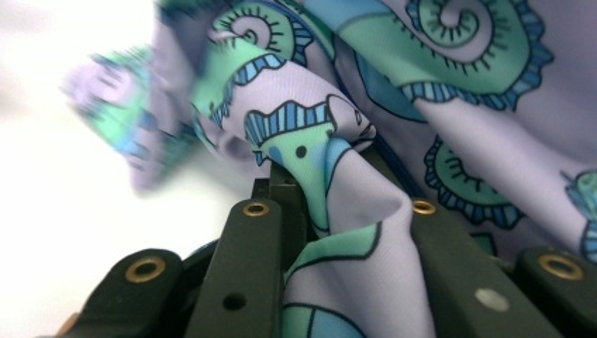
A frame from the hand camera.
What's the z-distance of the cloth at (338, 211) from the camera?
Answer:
About 8.0 centimetres.
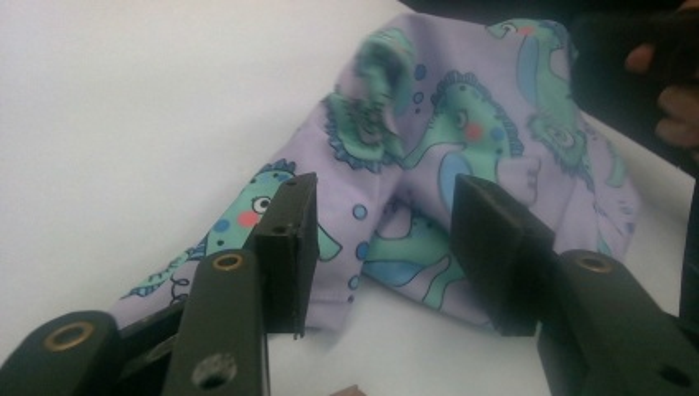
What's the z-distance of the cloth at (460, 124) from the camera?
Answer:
About 18.8 centimetres.
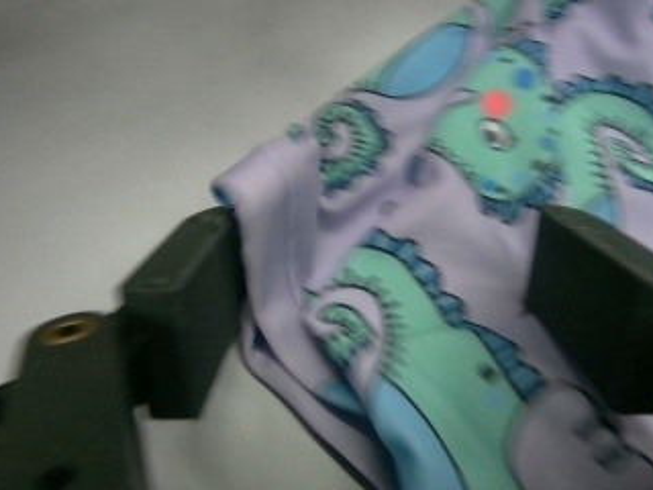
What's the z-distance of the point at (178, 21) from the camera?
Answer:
About 15.1 centimetres.
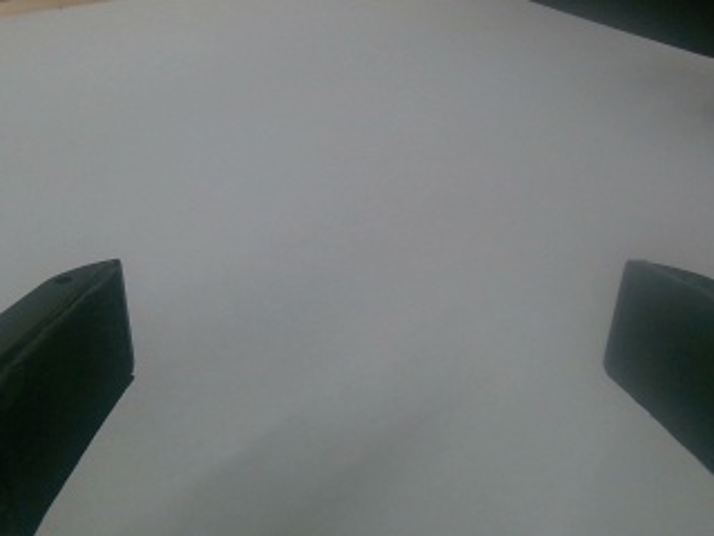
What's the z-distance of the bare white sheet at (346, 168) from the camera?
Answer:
About 23.1 centimetres.
